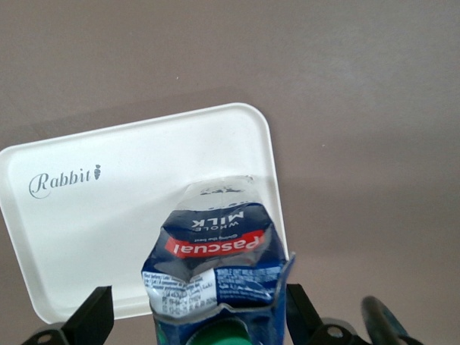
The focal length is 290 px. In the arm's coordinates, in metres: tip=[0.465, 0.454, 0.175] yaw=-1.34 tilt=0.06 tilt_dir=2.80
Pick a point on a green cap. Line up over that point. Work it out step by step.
Green cap: pixel (222, 343)
Going straight down, the gripper lands at: (199, 289)
Gap right in the image ≈ 0.012 m
Gap up in the image ≈ -0.004 m
Image right, in the arm's axes = (cos(yaw), sin(yaw)) = (cos(-1.34), sin(-1.34)) = (0.229, -0.973)
Image up, in the arm's axes = (-sin(yaw), cos(yaw)) = (0.973, 0.229)
Move = gap right × image right + gap up × image up = 0.012 × (0.229, -0.973) + (-0.004) × (0.973, 0.229) = (-0.001, -0.013) m
Goal = tip + move = (0.465, 0.454) + (-0.001, -0.013) = (0.464, 0.441) m
Distance to move = √((-0.001)² + (-0.013)²) = 0.013 m
Lined up already (within 0.02 m)? 0.013 < 0.02, so yes
